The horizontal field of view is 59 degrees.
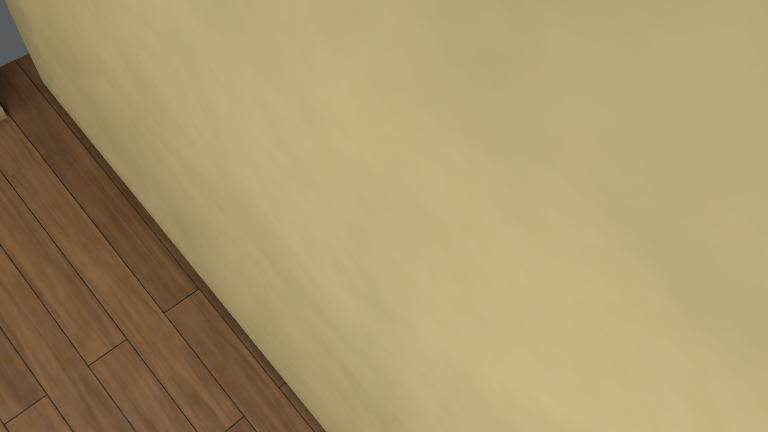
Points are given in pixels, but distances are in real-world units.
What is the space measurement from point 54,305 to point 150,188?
53.3 centimetres

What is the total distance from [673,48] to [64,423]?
84.78 inches

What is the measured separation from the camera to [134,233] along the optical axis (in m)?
2.382

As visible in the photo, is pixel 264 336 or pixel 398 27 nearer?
pixel 398 27

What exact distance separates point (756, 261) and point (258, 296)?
146.9 centimetres

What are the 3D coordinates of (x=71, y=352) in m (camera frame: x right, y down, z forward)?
(-1.006, 0.439, 2.172)

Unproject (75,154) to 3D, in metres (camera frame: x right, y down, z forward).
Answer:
(-1.134, -0.226, 2.480)

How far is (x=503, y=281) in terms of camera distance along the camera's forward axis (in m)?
0.757

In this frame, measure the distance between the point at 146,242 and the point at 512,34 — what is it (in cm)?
208.5

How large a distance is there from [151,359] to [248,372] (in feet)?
1.036

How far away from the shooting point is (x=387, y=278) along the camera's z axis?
1.019m

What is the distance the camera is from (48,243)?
2.317m

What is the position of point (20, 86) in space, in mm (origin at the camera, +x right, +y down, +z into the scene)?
(-1384, -493, 2569)

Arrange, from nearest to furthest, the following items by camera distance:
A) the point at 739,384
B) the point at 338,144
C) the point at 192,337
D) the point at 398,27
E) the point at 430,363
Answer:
the point at 739,384, the point at 398,27, the point at 338,144, the point at 430,363, the point at 192,337

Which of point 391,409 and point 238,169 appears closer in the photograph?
point 238,169

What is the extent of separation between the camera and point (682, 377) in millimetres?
608

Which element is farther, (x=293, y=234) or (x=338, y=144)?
(x=293, y=234)

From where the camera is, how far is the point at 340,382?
5.385 ft

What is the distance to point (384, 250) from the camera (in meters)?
0.967

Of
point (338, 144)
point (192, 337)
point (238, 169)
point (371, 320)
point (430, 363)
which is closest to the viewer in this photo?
point (338, 144)

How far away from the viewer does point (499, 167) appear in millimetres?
640

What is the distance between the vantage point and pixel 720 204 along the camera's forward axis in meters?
0.467

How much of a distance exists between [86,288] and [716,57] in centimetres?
224.3
